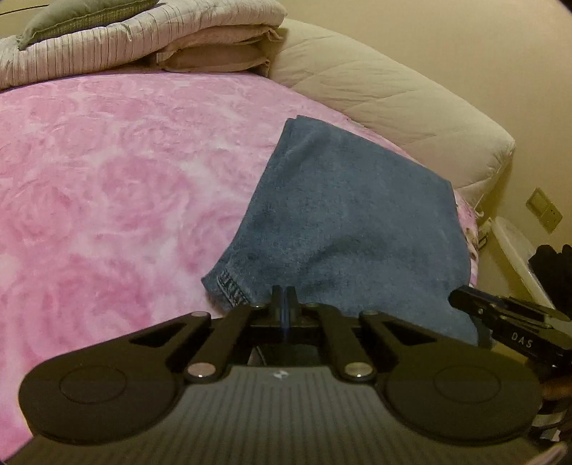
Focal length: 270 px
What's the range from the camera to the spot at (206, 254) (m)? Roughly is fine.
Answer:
0.19 meters
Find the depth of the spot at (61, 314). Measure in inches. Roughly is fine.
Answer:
4 inches
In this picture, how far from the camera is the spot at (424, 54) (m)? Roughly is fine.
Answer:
0.65 meters
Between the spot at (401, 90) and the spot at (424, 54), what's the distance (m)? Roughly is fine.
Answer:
0.22 meters
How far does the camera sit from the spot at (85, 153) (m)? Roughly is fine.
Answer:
0.22 meters
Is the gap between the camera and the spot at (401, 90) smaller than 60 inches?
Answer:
yes
